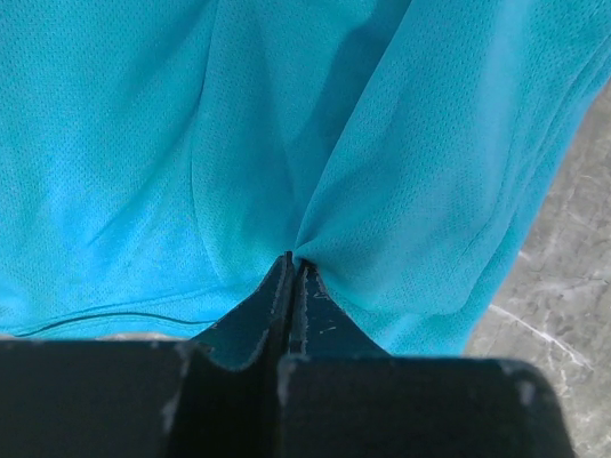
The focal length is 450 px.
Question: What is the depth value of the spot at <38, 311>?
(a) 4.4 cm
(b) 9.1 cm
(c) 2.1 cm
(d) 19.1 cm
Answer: (d)

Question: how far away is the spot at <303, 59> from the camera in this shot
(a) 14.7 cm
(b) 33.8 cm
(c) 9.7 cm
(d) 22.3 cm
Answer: (a)

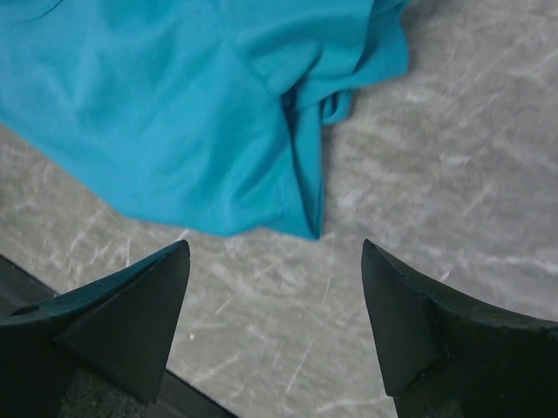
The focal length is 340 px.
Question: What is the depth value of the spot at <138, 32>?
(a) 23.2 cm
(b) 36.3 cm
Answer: (a)

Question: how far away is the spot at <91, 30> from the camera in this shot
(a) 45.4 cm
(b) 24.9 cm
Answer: (b)

